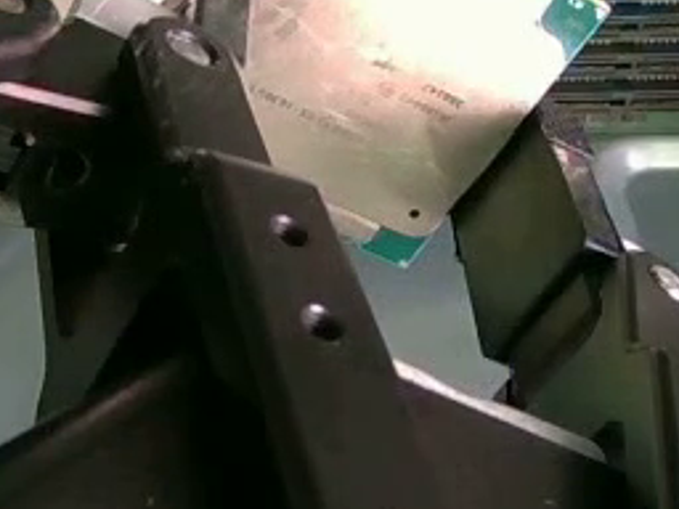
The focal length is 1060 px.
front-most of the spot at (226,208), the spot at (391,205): The spot at (226,208).
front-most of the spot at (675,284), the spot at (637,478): The spot at (637,478).
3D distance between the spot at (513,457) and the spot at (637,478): 1.1 centimetres.
